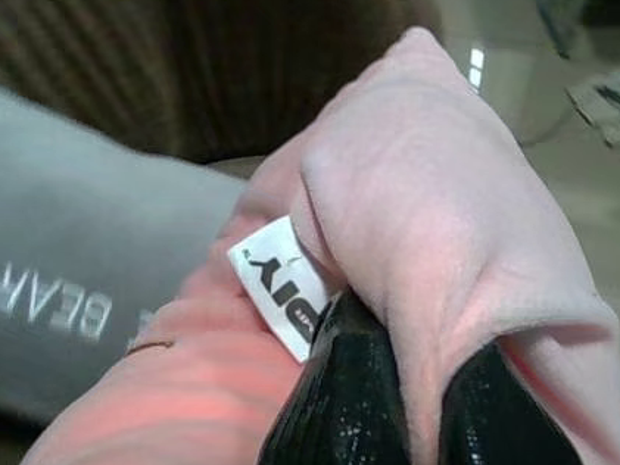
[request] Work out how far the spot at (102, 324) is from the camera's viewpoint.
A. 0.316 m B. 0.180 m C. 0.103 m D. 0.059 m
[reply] A
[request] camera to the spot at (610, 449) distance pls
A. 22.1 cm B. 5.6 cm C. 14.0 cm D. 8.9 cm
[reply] D
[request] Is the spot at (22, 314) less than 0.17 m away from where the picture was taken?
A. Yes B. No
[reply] B
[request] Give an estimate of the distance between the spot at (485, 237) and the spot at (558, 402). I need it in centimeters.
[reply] 2.6 cm
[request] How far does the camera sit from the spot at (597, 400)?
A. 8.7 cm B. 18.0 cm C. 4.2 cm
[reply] A
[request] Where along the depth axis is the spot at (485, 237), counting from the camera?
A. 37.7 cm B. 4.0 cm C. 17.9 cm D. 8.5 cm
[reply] D
